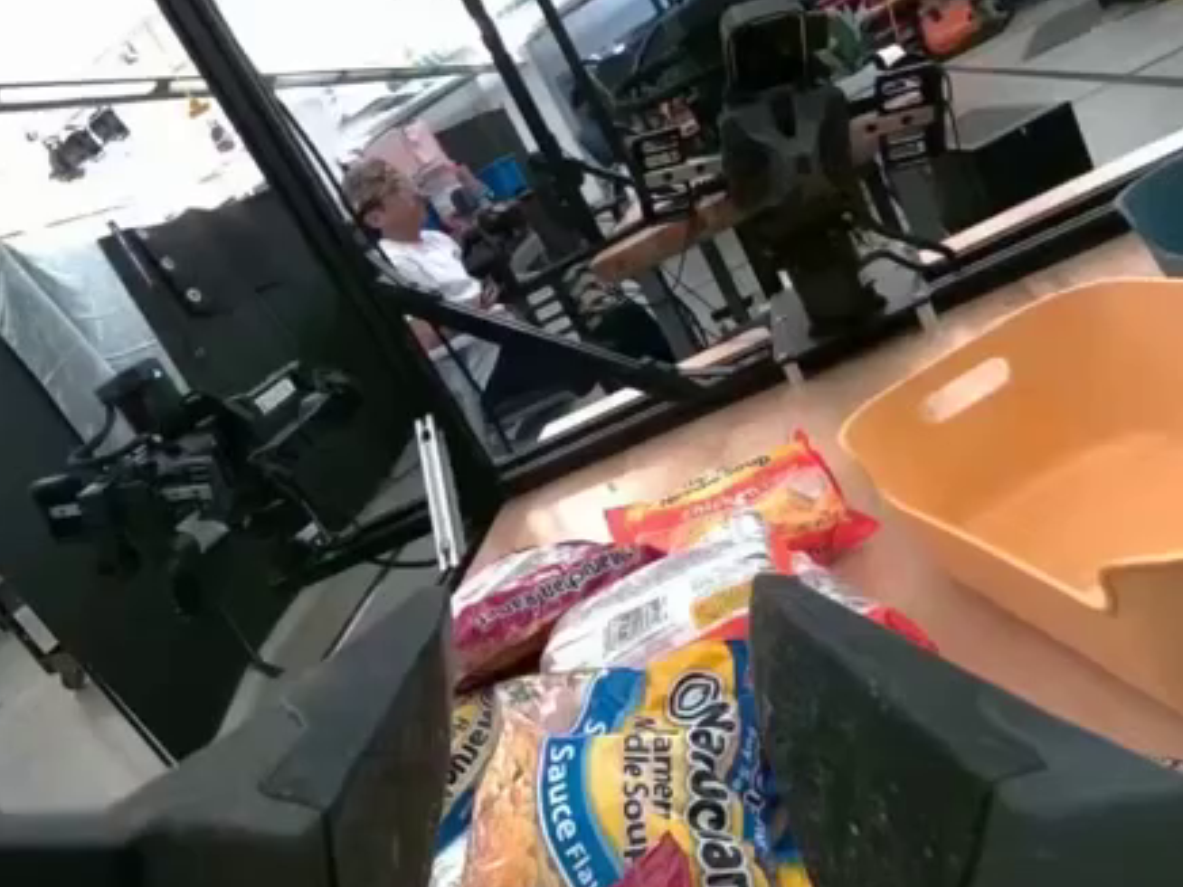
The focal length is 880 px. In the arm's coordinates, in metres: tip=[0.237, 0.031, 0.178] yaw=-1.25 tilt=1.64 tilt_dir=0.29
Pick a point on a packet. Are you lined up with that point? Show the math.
Packet: pixel (782, 481)
Spot straight below the gripper: below the picture
Offset right in the picture ≈ 0.078 m
Offset up in the picture ≈ 0.374 m
Picture right, in the arm's axes = (cos(yaw), sin(yaw)) = (cos(-1.25), sin(-1.25)) = (0.315, -0.949)
Picture up, in the arm's axes = (-sin(yaw), cos(yaw)) = (0.949, 0.315)
Move = offset right * picture right + offset up * picture up = 0.078 * (0.315, -0.949) + 0.374 * (0.949, 0.315) = (0.379, 0.044) m
Goal = tip + move = (0.237, 0.031) + (0.379, 0.044) = (0.616, 0.075) m
Length of the move = sqrt(0.379^2 + 0.044^2) = 0.382 m
Lined up (within 0.02 m)? 0.382 >= 0.02, so no
